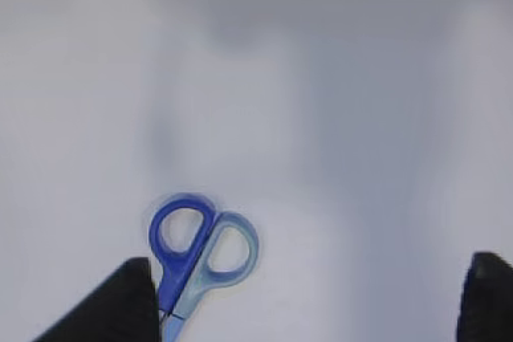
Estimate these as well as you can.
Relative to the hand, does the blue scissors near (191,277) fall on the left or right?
left
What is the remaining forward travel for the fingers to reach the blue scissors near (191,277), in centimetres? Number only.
16.0
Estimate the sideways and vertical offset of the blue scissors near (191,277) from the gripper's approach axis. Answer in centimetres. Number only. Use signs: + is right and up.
[-5.3, -11.9]
